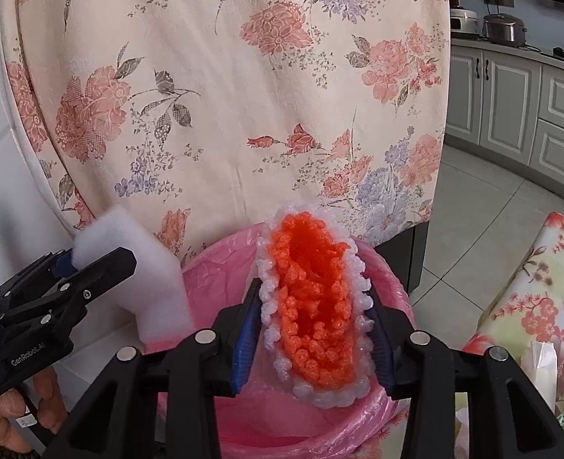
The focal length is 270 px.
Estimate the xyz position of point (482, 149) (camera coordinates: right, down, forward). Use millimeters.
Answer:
(1302, -519, 1348)

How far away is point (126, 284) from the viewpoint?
0.159 m

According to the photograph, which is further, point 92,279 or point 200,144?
point 200,144

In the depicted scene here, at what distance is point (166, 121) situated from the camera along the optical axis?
27.3cm

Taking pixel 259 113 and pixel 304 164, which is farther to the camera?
pixel 304 164

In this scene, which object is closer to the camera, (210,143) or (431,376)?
(431,376)

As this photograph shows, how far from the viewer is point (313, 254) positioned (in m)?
0.110

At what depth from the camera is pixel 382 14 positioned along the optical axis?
29.8 centimetres

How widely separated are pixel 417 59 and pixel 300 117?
0.270 meters

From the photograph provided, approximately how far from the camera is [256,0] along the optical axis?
22.8 cm

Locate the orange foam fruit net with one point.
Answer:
(314, 304)

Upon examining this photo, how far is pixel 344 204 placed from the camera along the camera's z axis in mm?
437

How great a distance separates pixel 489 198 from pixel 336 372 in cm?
152.5

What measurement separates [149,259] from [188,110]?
19.4 centimetres

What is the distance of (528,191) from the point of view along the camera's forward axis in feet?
3.461

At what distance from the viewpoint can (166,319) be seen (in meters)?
0.184

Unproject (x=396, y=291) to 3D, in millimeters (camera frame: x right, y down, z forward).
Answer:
(90, 50, 197)

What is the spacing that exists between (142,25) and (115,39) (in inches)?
1.31
